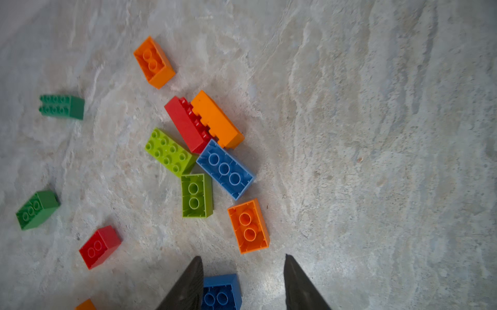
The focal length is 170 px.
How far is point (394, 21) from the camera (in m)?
0.17
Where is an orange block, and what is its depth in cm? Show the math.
Position in the image: (214, 118)
Opposite edges: (209, 126), (224, 113)
Apparent size = √((224 − 209)² + (126 − 113)²) = 20 px
Actual size ≈ 2.2 cm
Depth = focal length × actual size ÷ apparent size = 170 × 2.2 ÷ 20 = 18.7 cm
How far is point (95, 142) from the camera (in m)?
0.29
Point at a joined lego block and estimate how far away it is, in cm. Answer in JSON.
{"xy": [246, 214], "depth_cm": 19.6}
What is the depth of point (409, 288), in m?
0.17
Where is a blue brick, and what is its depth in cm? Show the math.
Position in the image: (221, 166)
Opposite edges: (203, 150), (246, 189)
Apparent size = √((246 − 203)² + (189 − 150)²) = 58 px
Actual size ≈ 6.5 cm
Depth = focal length × actual size ÷ apparent size = 170 × 6.5 ÷ 58 = 19.1 cm
